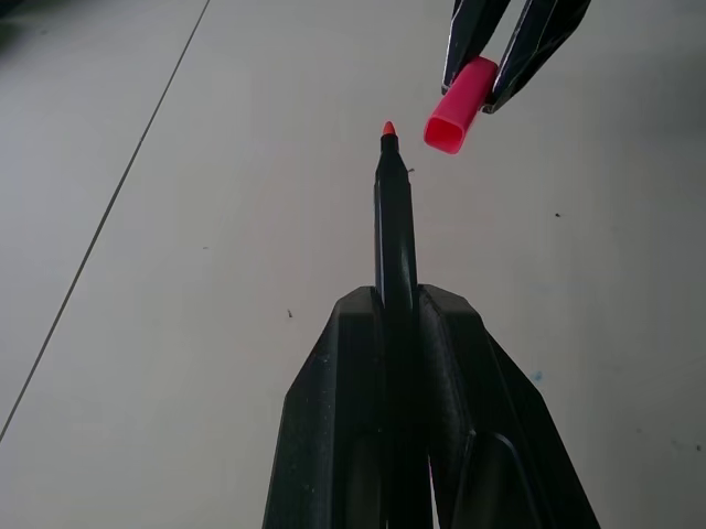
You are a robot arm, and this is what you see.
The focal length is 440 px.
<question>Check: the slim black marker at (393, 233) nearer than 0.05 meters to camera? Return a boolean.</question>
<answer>False</answer>
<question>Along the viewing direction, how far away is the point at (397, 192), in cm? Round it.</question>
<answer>10</answer>
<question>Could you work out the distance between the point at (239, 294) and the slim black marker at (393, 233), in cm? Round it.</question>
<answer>10</answer>
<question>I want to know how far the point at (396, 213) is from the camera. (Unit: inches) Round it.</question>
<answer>4</answer>
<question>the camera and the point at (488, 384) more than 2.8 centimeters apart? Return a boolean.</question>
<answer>True</answer>
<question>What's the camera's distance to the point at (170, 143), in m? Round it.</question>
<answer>0.23</answer>
